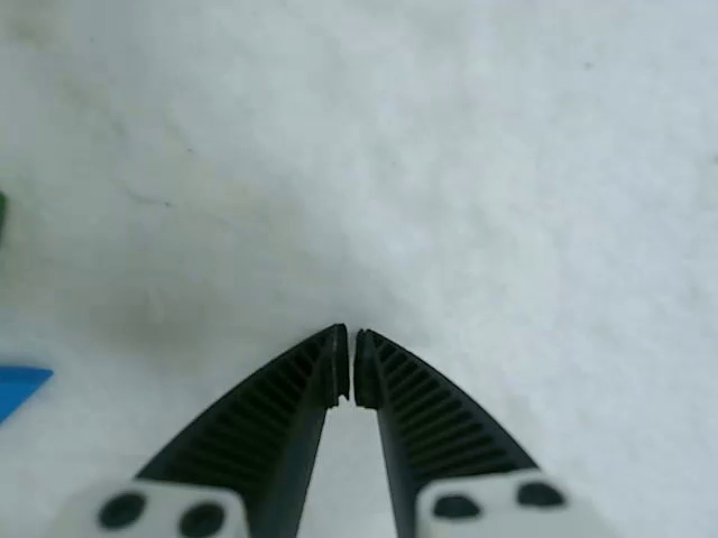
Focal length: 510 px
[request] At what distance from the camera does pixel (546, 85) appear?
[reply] 102 mm
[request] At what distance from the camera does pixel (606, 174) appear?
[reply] 108 mm
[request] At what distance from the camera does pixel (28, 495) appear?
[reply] 149 mm
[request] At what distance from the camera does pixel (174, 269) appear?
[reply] 118 mm
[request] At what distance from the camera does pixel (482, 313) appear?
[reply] 122 mm
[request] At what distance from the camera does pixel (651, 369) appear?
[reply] 126 mm
